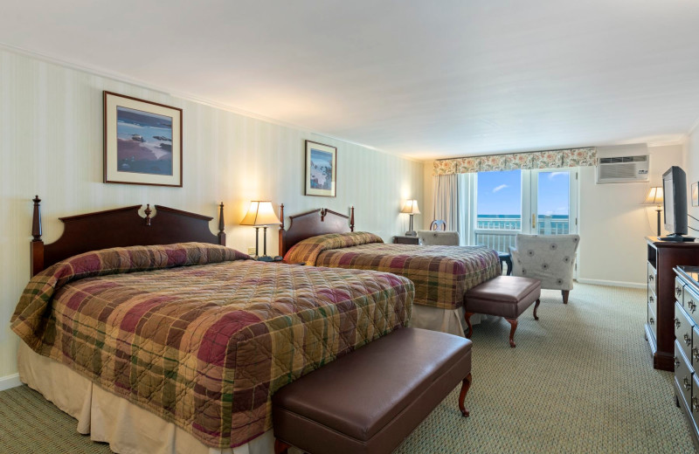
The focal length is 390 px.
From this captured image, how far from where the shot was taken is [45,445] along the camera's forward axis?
1915 mm

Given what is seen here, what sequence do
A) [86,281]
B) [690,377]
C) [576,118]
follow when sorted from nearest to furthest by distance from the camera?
[690,377], [86,281], [576,118]

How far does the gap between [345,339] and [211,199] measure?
242 cm

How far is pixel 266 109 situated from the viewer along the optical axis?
159 inches

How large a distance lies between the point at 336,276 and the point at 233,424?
1.31m

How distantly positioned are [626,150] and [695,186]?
1.57 m

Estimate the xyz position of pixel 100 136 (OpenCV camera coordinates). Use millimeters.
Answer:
(-1921, -699, 2998)

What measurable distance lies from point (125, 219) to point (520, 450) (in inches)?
122

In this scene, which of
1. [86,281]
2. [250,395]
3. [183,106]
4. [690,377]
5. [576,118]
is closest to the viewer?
[250,395]

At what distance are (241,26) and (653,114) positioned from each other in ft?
14.1

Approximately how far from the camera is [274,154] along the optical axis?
14.8 ft

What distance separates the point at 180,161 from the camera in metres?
3.50

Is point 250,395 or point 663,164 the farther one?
point 663,164

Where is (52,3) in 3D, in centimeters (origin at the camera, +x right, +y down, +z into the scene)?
(-155, -117, 202)

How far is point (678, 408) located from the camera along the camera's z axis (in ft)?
7.37

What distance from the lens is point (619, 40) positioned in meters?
2.40

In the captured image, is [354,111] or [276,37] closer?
[276,37]

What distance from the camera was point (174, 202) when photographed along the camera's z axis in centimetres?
348

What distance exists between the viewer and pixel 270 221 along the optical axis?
13.1 ft

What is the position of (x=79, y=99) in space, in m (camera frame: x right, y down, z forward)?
(-2.00, -0.95, 2.88)

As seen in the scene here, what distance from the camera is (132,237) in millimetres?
3121

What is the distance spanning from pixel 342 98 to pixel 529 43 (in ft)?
5.52

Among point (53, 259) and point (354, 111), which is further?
point (354, 111)
